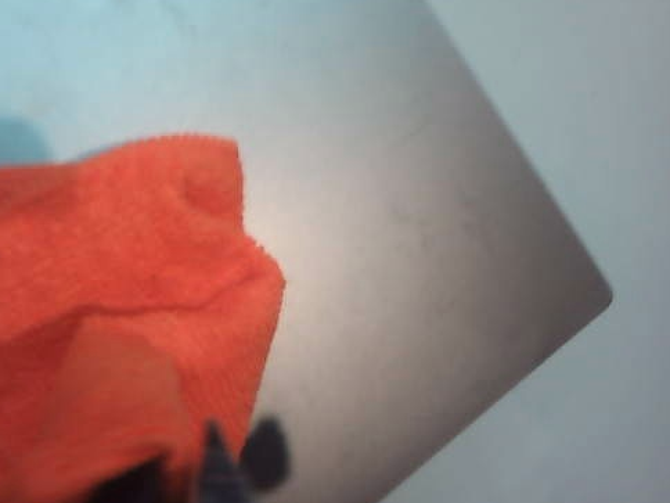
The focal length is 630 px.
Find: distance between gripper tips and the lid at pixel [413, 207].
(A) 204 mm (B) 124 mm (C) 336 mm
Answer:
(B)
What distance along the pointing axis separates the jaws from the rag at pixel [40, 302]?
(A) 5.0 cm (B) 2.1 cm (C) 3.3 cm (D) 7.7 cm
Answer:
(A)
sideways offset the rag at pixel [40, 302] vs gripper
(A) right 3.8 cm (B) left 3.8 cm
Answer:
(B)
